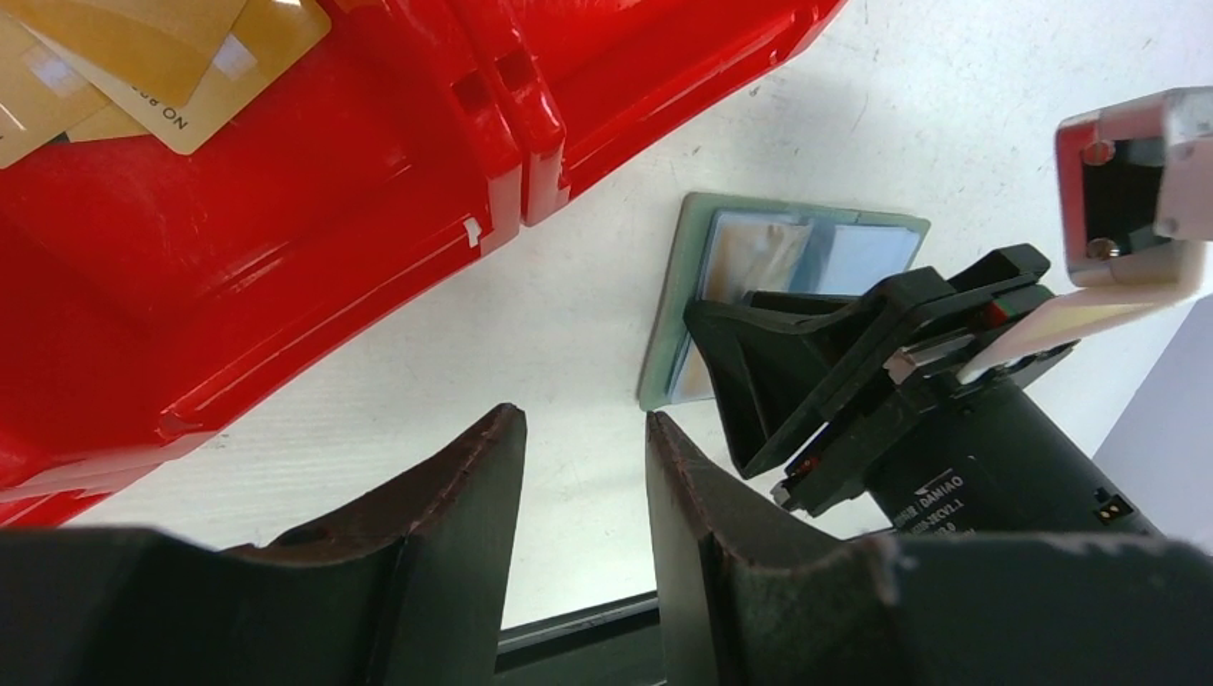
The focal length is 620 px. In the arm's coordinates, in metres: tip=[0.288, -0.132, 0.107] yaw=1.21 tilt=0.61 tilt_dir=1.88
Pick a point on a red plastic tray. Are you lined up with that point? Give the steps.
Red plastic tray: at (199, 267)
Where the gripper would land if it went straight down: (459, 275)
Gap right in the picture ≈ -0.078 m
Gap up in the picture ≈ 0.020 m
Picture right, in the arm's axes = (cos(yaw), sin(yaw)) = (cos(1.21), sin(1.21)) = (0.353, 0.936)
Picture up, in the arm's axes = (-sin(yaw), cos(yaw)) = (-0.936, 0.353)
Move = gap right · picture right + gap up · picture up = -0.078 · (0.353, 0.936) + 0.020 · (-0.936, 0.353) = (-0.046, -0.066) m
New position = tip + move = (0.288, -0.132) + (-0.046, -0.066) = (0.242, -0.198) m
Distance to move = √((-0.046)² + (-0.066)²) = 0.080 m
Lined up (within 0.02 m)? 0.080 ≥ 0.02, so no
